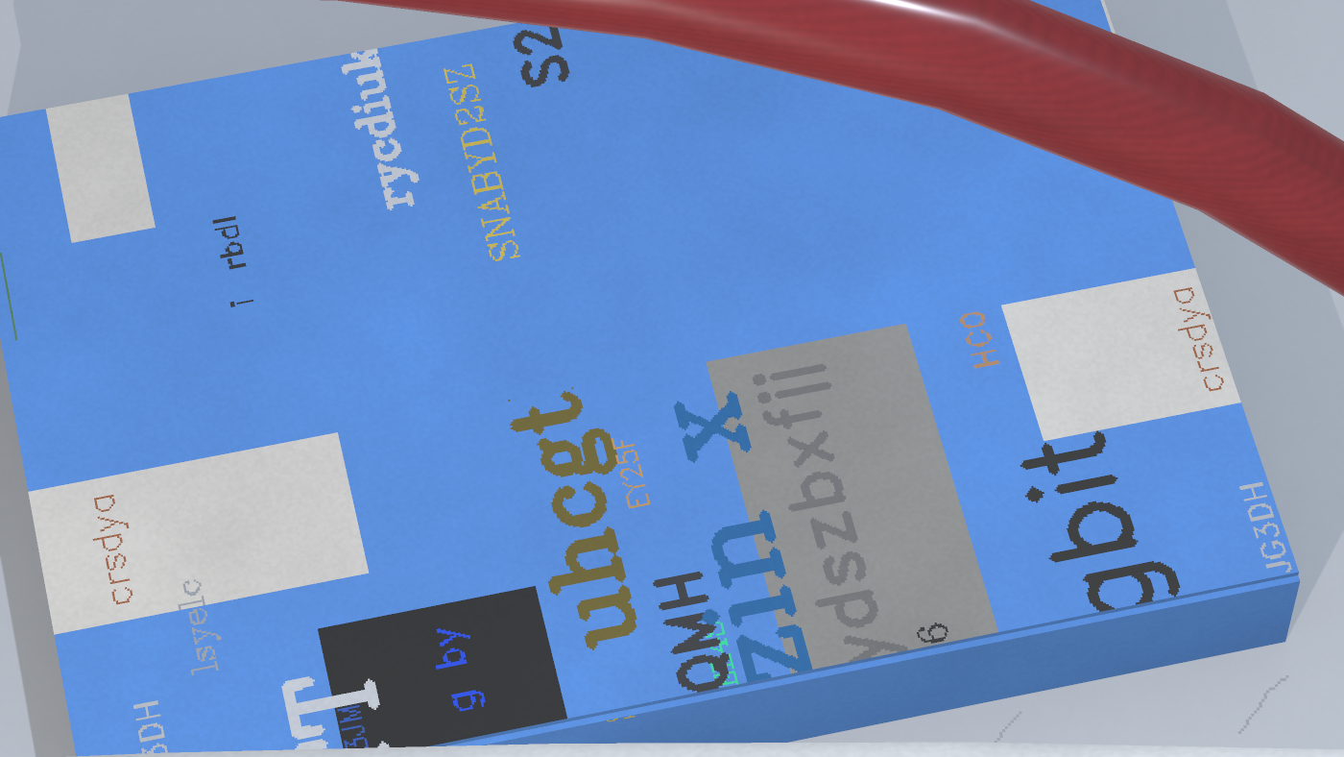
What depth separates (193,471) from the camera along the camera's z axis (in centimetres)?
69.6

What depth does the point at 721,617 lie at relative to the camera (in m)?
0.684

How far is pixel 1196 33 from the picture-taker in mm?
763

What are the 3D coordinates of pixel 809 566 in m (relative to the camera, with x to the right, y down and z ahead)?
(0.020, 0.027, 0.688)

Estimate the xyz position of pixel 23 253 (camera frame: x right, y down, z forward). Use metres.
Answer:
(-0.098, -0.019, 0.716)

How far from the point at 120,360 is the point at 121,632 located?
46 mm

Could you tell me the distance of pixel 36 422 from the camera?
0.700 m

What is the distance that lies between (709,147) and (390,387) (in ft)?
0.212

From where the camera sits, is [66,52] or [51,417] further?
[66,52]

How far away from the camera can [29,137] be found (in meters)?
0.727

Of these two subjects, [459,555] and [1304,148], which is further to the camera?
[459,555]

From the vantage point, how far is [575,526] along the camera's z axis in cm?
69.1

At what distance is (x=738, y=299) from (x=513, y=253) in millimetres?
35

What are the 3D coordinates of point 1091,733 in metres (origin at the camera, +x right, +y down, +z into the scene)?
(0.062, 0.052, 0.696)

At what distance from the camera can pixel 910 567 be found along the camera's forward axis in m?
0.688

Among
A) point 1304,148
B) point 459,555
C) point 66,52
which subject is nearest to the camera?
point 1304,148

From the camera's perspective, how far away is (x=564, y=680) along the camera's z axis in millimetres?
678

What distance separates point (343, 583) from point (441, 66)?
0.304 ft

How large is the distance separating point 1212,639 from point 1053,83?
1.047 feet

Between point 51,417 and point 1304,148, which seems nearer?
point 1304,148

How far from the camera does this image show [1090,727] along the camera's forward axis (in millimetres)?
696

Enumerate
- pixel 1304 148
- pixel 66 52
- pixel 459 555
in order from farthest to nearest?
1. pixel 66 52
2. pixel 459 555
3. pixel 1304 148
